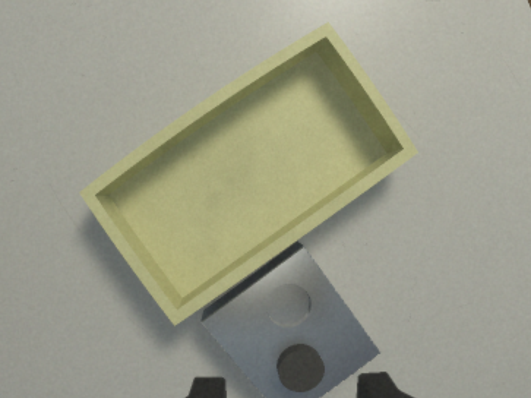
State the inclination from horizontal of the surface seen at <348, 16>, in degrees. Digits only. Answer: 0
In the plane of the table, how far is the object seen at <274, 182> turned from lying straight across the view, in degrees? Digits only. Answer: 35
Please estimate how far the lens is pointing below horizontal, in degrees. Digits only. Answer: 85
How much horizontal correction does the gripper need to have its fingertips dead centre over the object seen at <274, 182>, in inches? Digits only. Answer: 3
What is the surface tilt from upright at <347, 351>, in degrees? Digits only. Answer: 90
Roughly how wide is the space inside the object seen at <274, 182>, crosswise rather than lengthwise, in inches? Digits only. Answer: 2
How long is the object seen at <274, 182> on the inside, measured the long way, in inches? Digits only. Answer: 5
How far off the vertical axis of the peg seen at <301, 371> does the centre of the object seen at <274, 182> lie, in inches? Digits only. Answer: 4
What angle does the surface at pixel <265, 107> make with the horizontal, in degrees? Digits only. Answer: 0
